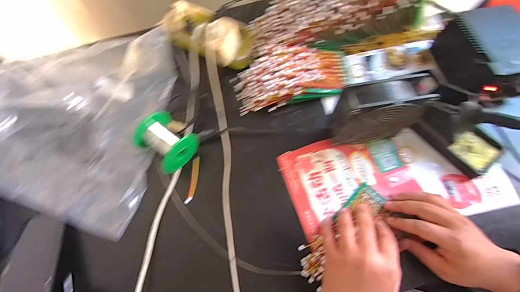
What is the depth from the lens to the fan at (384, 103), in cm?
38.5
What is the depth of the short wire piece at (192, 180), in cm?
42.7
